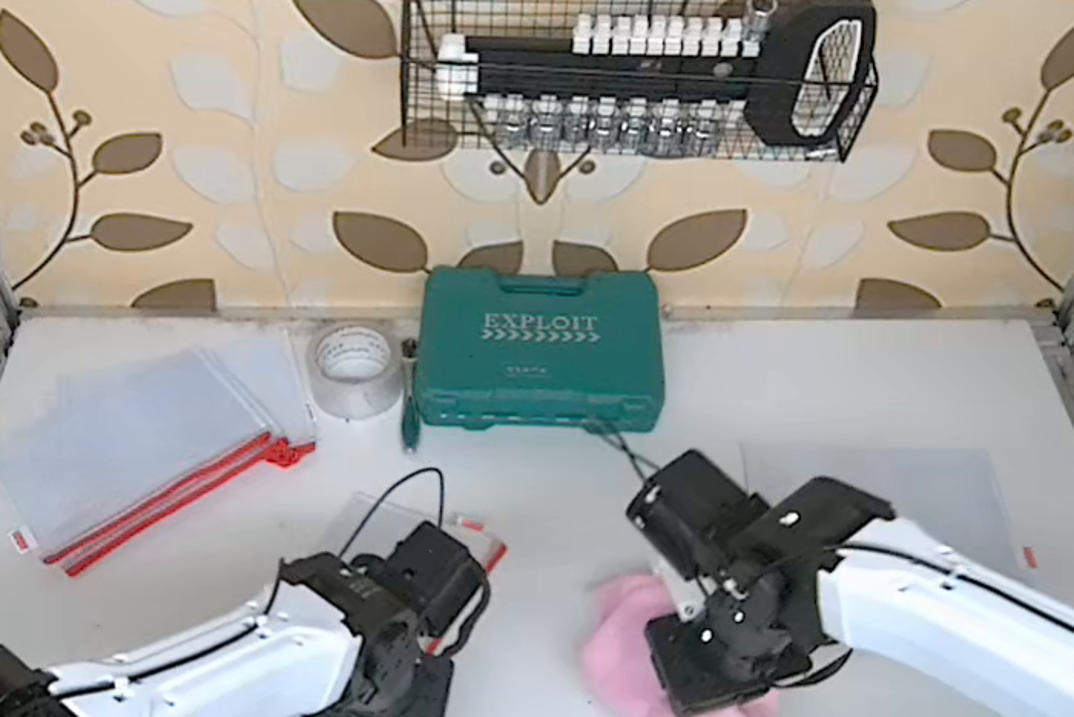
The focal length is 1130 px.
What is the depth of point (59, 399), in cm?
115.6
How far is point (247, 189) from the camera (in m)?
1.137
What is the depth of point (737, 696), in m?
0.763
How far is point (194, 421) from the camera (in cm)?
115.9
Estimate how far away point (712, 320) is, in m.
1.231
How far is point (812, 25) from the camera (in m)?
0.818
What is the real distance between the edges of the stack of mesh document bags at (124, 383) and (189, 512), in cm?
17.0
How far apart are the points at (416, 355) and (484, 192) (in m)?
0.178
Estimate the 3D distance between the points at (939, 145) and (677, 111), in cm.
36.7
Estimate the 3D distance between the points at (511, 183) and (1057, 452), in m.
0.605
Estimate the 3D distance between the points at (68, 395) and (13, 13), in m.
0.369
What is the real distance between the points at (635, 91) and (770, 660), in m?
0.434
